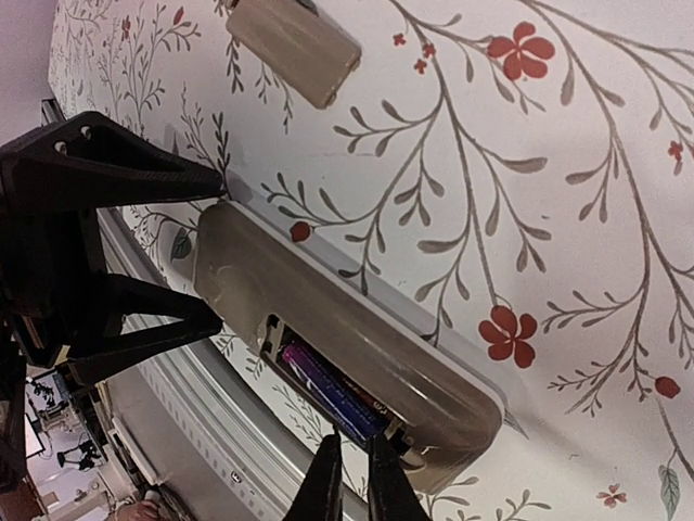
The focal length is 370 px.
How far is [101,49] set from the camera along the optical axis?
0.218 m

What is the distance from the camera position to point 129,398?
1.346 feet

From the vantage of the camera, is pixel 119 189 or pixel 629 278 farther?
pixel 119 189

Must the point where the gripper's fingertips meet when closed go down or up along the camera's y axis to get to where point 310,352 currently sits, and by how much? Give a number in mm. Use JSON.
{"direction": "up", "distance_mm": 22}

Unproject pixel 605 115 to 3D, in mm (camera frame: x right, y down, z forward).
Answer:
(57, -32, 65)

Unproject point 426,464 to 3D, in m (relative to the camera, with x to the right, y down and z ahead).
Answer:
(0.023, 0.060, 0.096)

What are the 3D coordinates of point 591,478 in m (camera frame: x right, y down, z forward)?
(0.076, 0.069, 0.085)

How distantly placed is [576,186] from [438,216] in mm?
38

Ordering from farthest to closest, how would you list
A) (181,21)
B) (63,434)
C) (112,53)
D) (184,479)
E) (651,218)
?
(63,434), (184,479), (112,53), (181,21), (651,218)

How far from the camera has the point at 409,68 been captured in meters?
0.090

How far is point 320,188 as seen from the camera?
4.72 inches

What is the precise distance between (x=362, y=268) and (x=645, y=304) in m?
0.083

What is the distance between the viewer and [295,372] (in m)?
0.121

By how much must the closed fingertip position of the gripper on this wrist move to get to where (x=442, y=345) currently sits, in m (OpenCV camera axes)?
(0.027, -0.026, 0.014)

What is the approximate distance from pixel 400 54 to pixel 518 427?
11.4cm

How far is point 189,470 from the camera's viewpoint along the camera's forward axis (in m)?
0.330

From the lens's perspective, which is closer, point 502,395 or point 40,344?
point 502,395

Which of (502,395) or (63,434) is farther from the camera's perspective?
(63,434)

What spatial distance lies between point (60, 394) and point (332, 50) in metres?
3.670

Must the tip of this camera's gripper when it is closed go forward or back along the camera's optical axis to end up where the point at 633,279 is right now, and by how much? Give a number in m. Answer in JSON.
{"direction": "back", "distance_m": 0.024}

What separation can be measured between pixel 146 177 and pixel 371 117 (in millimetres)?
79

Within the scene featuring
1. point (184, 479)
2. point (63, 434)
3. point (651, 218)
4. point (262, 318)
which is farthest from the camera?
point (63, 434)

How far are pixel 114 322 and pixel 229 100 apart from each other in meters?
0.121

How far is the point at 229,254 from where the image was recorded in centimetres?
13.1

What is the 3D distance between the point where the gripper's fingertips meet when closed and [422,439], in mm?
19

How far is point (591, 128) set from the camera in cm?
6.8

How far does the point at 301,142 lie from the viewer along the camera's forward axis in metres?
0.119
